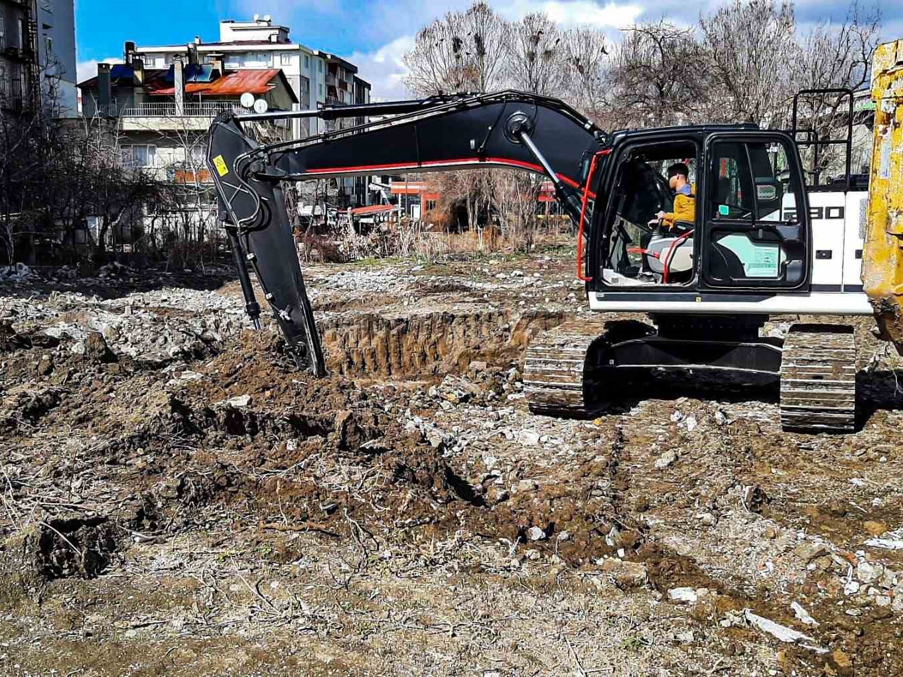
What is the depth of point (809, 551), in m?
5.074
